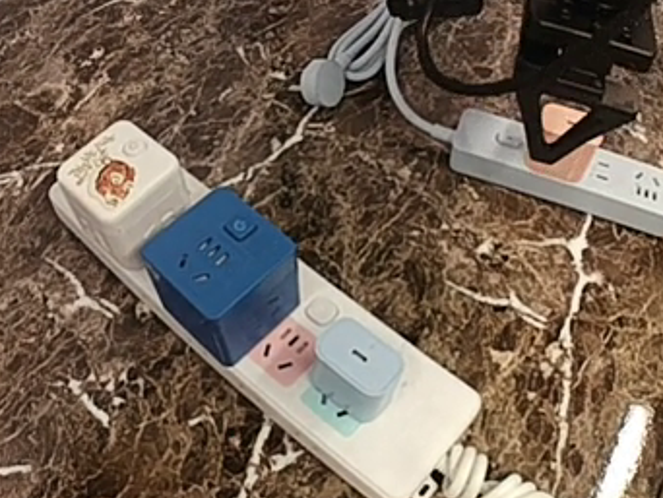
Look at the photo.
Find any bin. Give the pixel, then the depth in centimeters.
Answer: No bin in view.
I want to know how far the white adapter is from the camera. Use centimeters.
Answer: 34.9
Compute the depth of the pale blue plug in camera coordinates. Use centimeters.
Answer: 31.4
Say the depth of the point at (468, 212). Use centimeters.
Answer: 45.4
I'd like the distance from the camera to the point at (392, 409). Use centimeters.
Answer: 34.5
